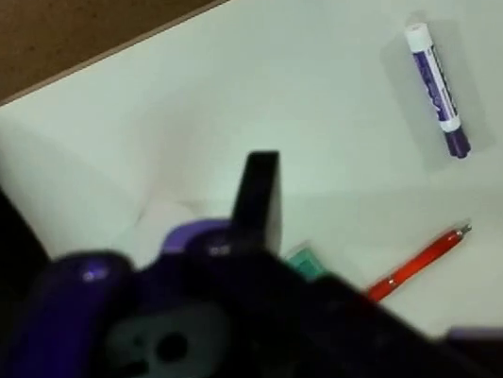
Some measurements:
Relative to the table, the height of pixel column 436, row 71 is 19 mm.
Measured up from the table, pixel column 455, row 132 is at 16 mm.
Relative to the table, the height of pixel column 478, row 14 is 0 mm.
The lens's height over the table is 545 mm.
